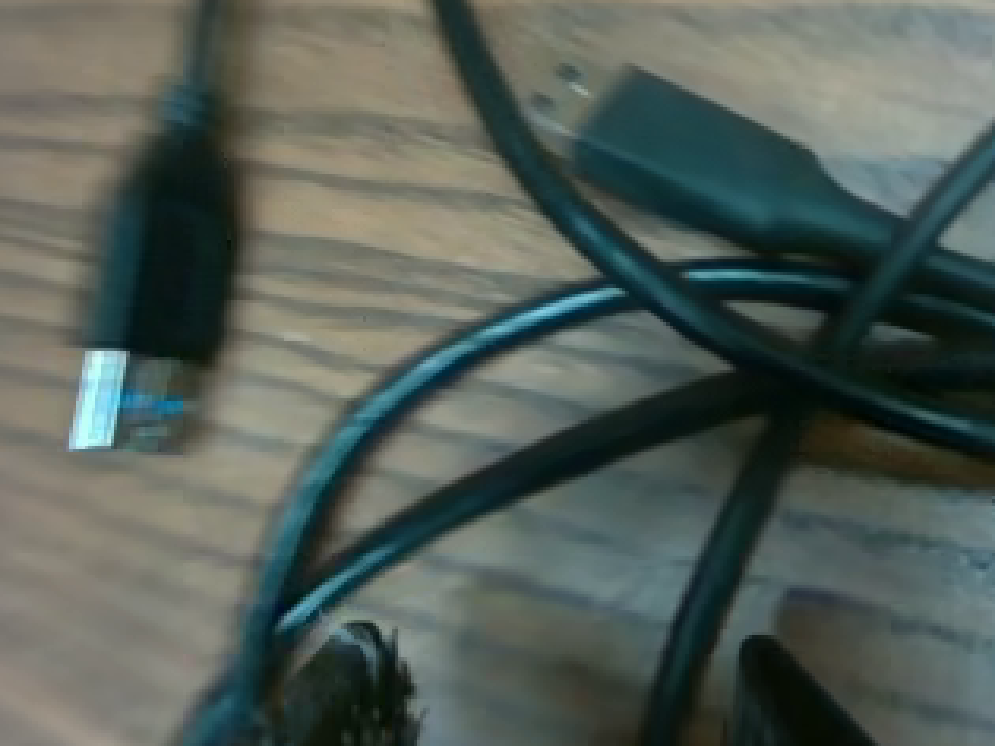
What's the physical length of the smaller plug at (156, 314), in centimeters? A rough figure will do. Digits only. 5
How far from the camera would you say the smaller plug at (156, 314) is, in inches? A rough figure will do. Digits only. 5
